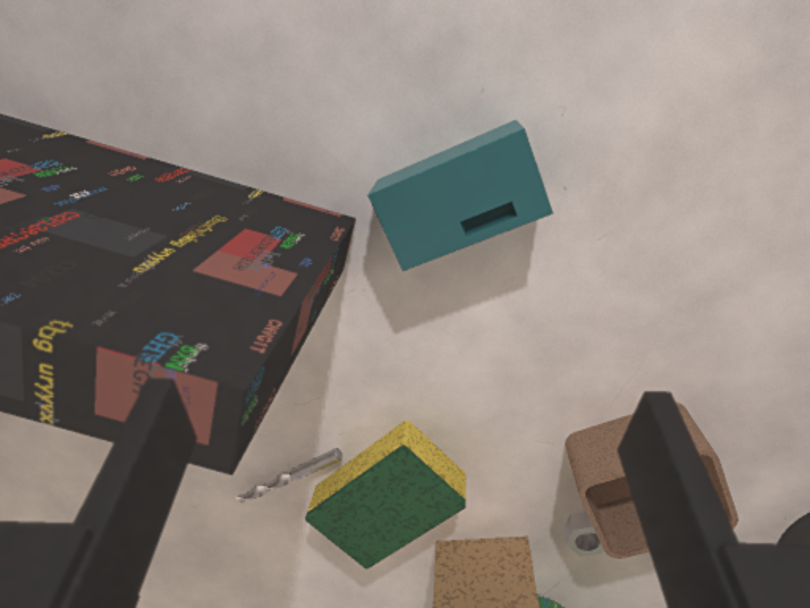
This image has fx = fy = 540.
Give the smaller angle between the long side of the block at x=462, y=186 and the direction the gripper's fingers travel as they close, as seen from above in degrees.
25

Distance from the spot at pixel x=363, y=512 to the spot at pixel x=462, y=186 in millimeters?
220

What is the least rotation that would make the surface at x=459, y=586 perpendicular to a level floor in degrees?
0

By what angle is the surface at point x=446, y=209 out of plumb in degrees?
90

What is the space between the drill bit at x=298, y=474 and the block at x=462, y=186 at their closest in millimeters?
151

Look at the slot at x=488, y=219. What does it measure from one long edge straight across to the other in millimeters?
8

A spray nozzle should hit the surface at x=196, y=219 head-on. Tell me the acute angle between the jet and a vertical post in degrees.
90

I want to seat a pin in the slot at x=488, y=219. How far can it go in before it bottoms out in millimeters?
15

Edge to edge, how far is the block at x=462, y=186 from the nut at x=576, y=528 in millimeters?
221

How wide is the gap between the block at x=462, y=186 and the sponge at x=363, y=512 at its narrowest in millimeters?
118

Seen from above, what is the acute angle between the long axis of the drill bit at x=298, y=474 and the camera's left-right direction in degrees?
32

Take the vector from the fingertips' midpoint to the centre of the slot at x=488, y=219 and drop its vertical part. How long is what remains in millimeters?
26

